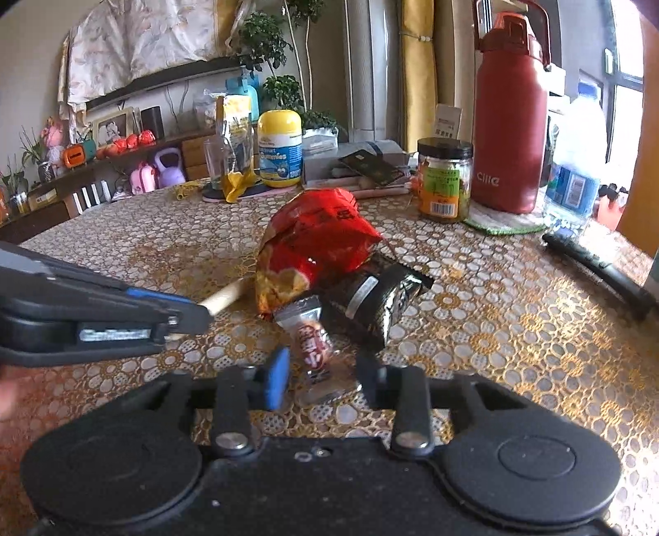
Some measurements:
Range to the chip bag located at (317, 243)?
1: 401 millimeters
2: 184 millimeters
2
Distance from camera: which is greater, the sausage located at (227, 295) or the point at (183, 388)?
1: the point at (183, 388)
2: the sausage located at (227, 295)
2
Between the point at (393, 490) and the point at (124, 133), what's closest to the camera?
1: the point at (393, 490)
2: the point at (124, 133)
1
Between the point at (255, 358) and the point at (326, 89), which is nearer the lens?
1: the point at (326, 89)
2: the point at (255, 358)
2
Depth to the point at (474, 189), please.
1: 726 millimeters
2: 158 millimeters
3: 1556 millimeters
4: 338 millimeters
4
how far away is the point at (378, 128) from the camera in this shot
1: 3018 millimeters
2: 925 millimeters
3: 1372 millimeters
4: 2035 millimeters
3
